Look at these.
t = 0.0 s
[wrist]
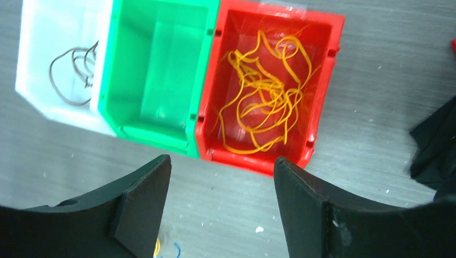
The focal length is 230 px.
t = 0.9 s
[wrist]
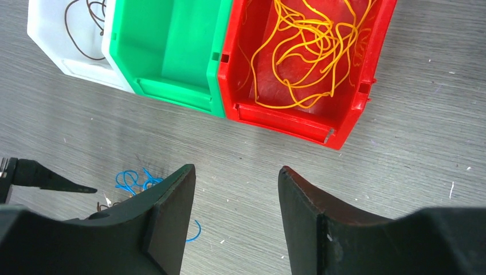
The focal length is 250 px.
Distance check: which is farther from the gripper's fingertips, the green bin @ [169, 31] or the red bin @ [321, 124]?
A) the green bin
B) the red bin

A

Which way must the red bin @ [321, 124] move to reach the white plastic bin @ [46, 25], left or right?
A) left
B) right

A

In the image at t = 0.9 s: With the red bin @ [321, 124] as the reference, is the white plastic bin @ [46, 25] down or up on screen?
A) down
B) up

B

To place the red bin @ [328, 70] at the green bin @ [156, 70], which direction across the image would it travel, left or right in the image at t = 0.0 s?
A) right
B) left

B

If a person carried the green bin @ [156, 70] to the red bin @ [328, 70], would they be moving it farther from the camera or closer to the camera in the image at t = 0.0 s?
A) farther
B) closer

B

